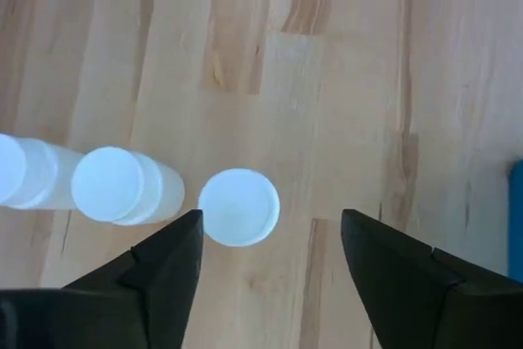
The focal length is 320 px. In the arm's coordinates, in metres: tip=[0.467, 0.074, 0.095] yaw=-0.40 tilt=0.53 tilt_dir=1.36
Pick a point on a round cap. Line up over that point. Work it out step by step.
Round cap: pixel (239, 199)
Spot straight below the gripper: (283, 225)
Error right in the picture: about -0.020 m
Error up in the picture: about 0.011 m
Picture right, in the arm's axes = (cos(yaw), sin(yaw)) = (cos(-0.40), sin(-0.40)) = (0.921, -0.389)
Picture up, in the arm's axes = (-sin(yaw), cos(yaw)) = (0.389, 0.921)
Move = error right * picture right + error up * picture up = -0.020 * (0.921, -0.389) + 0.011 * (0.389, 0.921) = (-0.014, 0.018) m
Target = tip + move = (0.467, 0.074) + (-0.014, 0.018) = (0.453, 0.092) m
Distance to move = sqrt((-0.014)^2 + 0.018^2) = 0.023 m
Lined up before the move (within 0.02 m)? 0.023 >= 0.02, so no
